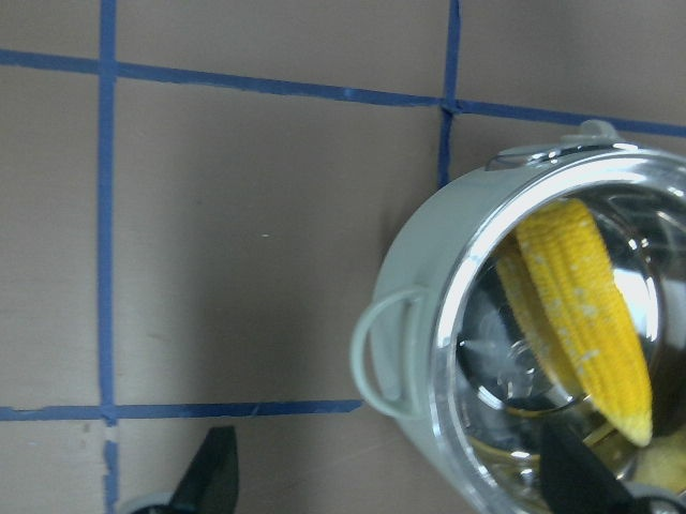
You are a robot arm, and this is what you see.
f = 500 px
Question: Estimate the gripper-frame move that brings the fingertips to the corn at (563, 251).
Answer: 12.9 cm right, 4.5 cm up and 16.8 cm forward

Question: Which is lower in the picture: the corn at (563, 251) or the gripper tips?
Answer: the gripper tips

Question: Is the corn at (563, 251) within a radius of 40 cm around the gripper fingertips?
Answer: yes

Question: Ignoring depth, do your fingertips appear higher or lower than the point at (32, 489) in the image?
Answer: higher

